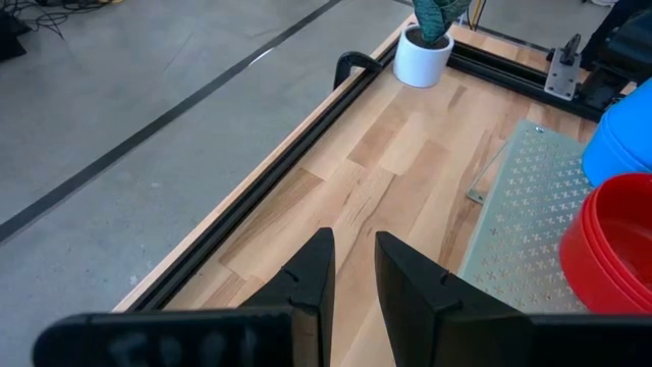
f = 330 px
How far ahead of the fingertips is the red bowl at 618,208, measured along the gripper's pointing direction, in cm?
13.9 centimetres

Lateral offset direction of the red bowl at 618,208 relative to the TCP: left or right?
right

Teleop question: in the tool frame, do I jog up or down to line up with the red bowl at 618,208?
down

